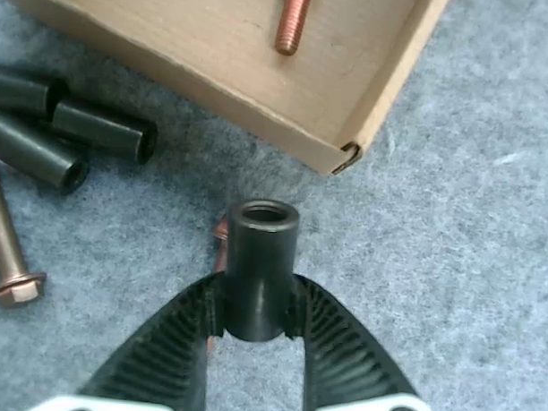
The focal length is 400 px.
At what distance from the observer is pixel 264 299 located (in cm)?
11.0

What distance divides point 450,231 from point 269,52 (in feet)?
0.355

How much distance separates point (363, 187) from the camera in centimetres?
17.1

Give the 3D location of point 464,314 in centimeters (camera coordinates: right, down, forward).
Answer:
(8.1, 4.6, 17.0)

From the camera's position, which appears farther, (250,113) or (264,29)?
(264,29)

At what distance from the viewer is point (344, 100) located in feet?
0.563

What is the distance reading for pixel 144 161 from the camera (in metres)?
0.165

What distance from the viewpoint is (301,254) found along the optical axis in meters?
0.169

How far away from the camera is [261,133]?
0.526 ft

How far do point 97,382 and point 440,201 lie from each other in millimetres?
145

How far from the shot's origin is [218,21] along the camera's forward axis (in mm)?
171

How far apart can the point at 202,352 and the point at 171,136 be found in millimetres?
102

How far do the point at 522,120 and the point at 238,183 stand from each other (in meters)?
0.126

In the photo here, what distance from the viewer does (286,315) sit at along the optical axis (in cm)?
11.6

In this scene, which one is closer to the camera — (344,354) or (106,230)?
(344,354)

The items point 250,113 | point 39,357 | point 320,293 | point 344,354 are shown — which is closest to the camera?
point 344,354

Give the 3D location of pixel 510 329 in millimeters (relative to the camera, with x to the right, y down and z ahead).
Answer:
(101, 53, 171)
